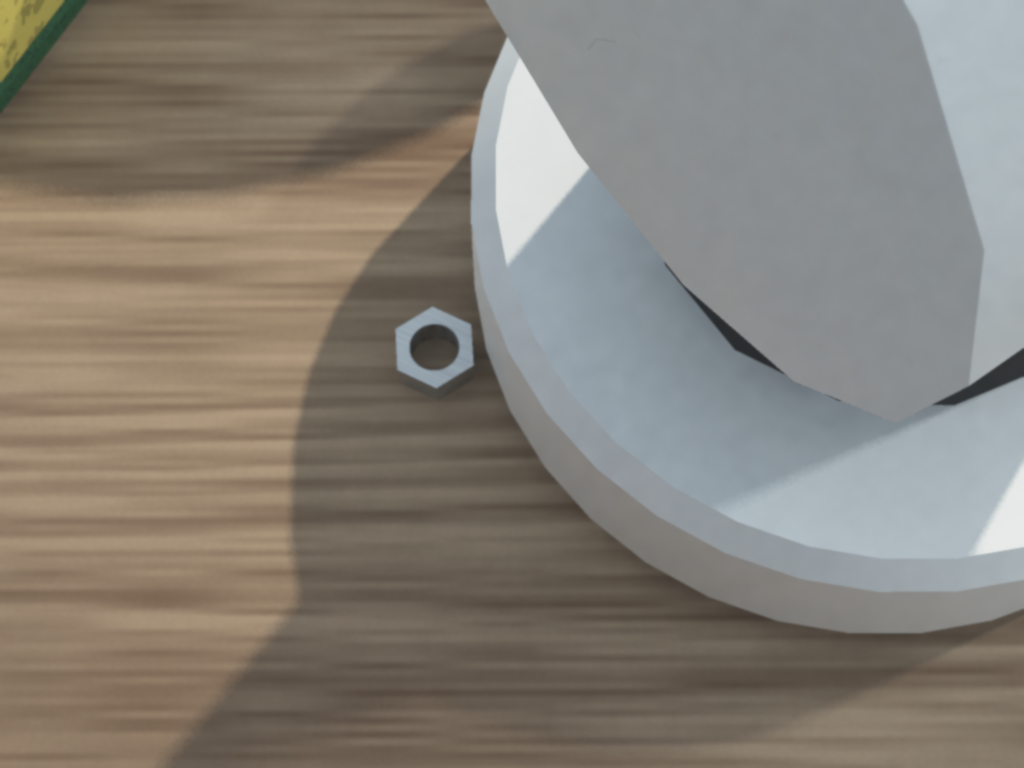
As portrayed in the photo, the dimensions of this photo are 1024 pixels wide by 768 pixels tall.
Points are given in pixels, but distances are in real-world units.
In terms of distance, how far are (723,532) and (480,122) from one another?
7.9 centimetres

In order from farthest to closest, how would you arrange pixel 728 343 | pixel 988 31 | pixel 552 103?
pixel 728 343 → pixel 552 103 → pixel 988 31

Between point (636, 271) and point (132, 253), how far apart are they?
95 millimetres

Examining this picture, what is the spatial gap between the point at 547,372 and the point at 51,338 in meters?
0.09

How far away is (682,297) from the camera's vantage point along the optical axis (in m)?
0.30

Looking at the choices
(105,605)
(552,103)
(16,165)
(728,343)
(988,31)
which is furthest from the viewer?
(16,165)

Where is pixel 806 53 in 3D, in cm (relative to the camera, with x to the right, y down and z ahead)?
(2.7, -3.0, 17.7)

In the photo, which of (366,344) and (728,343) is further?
(366,344)

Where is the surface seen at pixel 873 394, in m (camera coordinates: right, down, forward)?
(0.039, 0.001, 0.211)

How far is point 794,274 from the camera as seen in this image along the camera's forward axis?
0.21 metres

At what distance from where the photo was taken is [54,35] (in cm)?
35.7

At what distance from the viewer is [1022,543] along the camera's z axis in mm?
290

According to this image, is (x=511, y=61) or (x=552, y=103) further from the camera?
(x=511, y=61)

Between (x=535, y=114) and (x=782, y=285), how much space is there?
107 mm

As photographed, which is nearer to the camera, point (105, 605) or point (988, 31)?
point (988, 31)

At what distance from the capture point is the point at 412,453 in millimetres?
332

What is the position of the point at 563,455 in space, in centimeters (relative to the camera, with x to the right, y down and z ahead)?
(0.8, 1.1, 31.0)

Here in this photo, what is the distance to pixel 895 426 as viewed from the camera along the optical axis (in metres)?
0.30

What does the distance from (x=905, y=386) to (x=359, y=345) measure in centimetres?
15.2

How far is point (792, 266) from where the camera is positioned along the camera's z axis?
0.691ft

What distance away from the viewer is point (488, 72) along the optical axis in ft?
1.17

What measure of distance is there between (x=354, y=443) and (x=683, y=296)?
0.214 ft

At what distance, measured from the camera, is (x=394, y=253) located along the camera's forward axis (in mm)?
345
